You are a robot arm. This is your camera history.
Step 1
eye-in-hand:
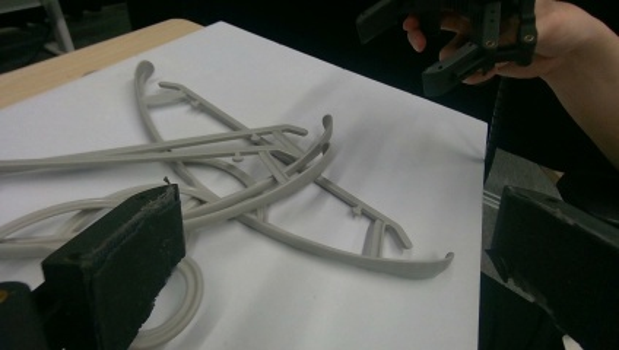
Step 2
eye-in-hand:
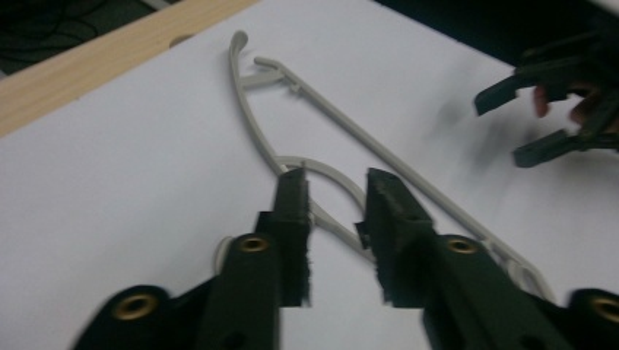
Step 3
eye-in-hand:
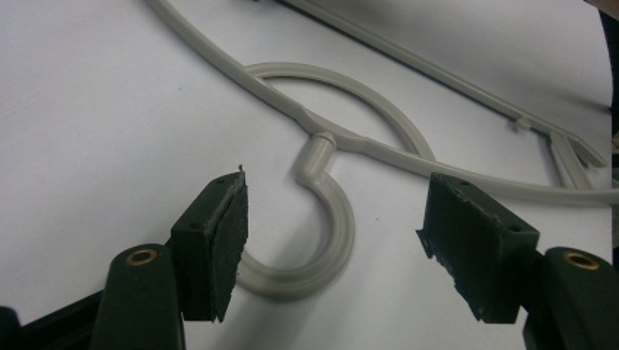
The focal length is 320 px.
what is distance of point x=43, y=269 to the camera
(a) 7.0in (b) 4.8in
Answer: b
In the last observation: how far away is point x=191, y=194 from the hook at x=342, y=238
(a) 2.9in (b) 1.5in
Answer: a
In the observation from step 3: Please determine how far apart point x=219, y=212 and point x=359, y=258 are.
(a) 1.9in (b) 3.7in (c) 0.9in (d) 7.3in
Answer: b
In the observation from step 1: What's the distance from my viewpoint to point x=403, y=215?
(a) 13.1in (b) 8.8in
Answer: a
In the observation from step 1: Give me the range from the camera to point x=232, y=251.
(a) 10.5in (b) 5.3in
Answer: a
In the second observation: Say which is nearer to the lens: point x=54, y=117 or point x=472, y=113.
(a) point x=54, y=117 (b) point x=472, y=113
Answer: a
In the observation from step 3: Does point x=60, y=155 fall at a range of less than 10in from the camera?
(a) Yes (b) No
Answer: a
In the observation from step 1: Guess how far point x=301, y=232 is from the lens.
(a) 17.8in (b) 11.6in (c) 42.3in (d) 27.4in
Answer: b
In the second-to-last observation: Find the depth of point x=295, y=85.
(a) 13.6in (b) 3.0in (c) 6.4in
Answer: a
